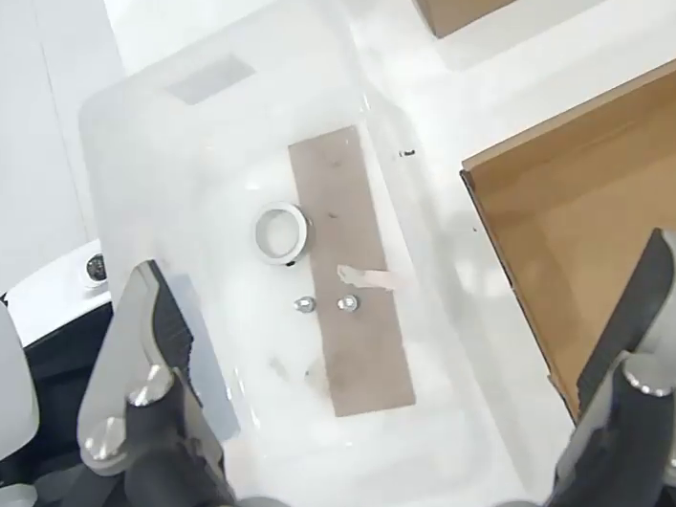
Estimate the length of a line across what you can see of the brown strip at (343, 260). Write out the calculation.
Physical size ~ 21.6 cm
Endpoints: (316, 136), (376, 410)
Size in pixels = sqrt((376 - 316)**2 + (410 - 136)**2) = 280 px
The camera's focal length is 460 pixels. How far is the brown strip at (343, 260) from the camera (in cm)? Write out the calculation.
Distance = focal length * physical size / size in pixels = 460 * 21.6 / 280 = 35.5 cm
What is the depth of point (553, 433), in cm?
30.5
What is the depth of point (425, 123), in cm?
35.3
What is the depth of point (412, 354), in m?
0.332
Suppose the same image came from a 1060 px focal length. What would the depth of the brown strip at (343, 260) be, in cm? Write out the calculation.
Distance = focal length * physical size / size in pixels = 1060 * 21.6 / 280 = 81.8 cm
